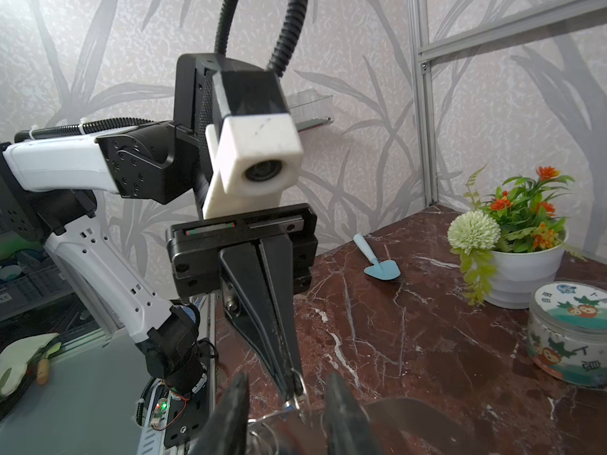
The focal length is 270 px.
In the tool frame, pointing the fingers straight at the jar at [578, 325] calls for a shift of 338 millimetres to the right and 139 millimetres down.
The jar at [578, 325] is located 400 millimetres from the end effector's fingertips.
